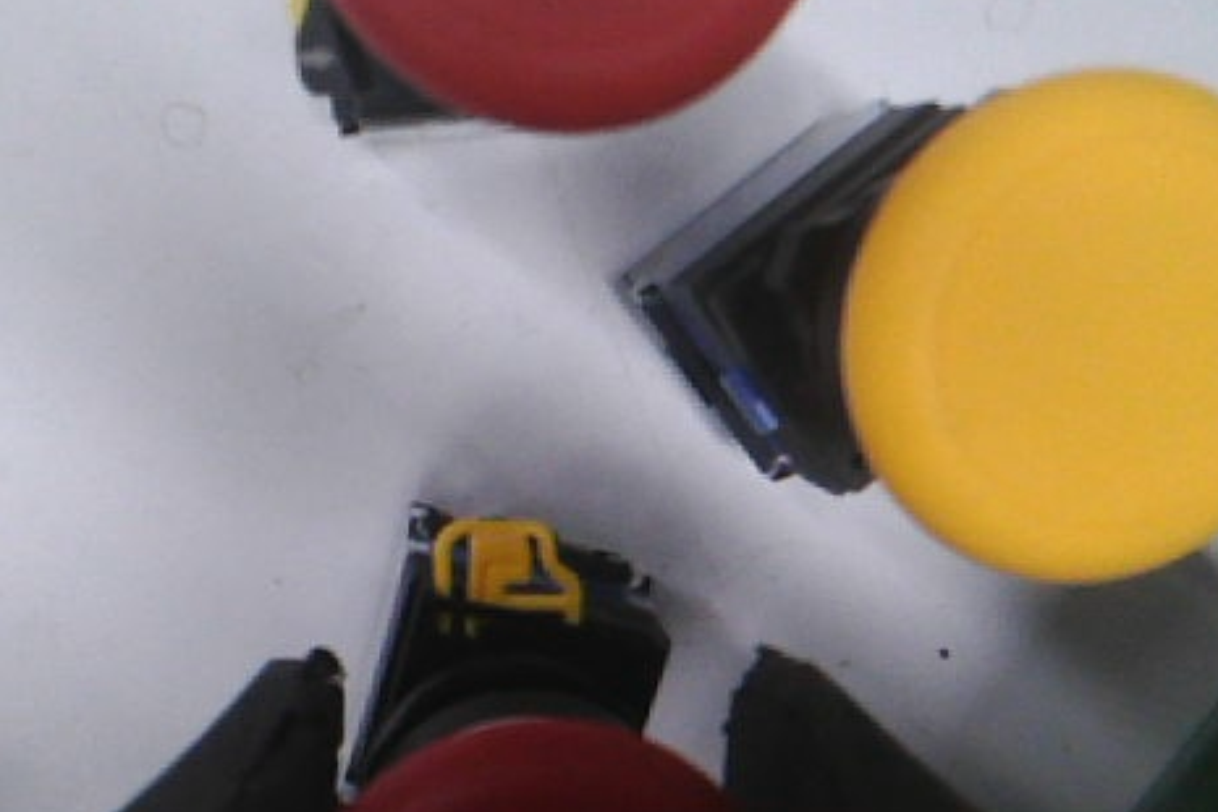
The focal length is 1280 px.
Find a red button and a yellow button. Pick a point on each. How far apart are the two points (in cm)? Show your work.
Red button: at (533, 3), depth ≈ 8.5 cm
Yellow button: at (1093, 292), depth ≈ 9.5 cm
Offset across the image ≈ 4.5 cm
Depth offset = 9.5 - 8.5 = 1.0 cm
Straight-line distance = sqrt(offset across the image^2 + depth offset^2) = sqrt(4.5^2 + 1.0^2) = 4.6 cm
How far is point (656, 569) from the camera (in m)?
0.175
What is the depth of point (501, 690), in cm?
13.2
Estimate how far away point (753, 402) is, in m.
0.140
